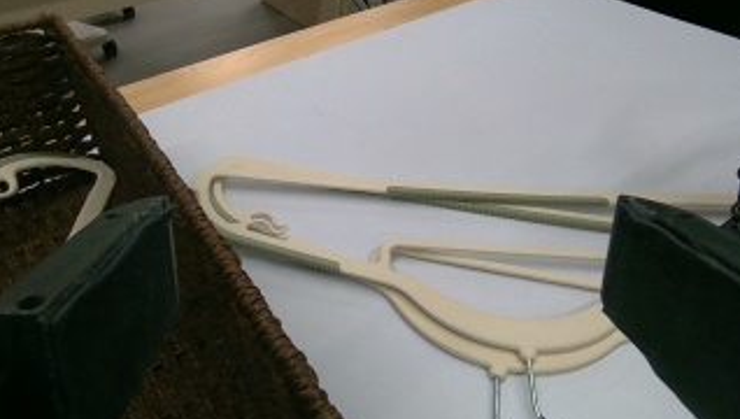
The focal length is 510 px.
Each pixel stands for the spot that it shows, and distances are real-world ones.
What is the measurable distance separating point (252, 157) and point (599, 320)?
258 millimetres

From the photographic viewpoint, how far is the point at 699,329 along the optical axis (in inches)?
3.08

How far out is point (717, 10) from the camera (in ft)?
2.903

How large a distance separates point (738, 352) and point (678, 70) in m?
0.514

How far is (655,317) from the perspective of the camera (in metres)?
0.087

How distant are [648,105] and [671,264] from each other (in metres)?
0.429

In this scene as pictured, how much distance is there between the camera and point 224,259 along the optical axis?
0.151m

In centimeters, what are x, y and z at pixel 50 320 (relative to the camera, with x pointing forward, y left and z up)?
(5.9, 3.9, -1.3)

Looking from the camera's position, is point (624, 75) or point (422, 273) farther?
point (624, 75)

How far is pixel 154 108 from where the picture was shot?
0.431 m

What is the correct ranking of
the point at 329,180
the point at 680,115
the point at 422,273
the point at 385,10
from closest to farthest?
the point at 422,273 → the point at 329,180 → the point at 680,115 → the point at 385,10

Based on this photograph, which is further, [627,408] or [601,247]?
[601,247]

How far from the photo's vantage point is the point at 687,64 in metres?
0.507

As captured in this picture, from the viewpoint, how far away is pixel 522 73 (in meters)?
0.490

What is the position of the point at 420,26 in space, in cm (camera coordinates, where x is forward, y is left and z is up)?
(56.1, -5.5, 20.4)

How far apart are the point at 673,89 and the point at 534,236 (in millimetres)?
251

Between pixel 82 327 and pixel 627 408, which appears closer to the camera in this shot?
pixel 82 327

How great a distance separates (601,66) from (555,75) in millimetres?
53

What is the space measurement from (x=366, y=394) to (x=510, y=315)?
9.4 cm

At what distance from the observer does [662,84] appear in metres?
0.477

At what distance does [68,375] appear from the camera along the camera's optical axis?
0.203 ft

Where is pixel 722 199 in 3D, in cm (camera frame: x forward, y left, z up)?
(35.7, -23.9, 0.8)

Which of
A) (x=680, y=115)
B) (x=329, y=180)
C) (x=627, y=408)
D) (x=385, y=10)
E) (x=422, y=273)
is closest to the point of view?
(x=627, y=408)
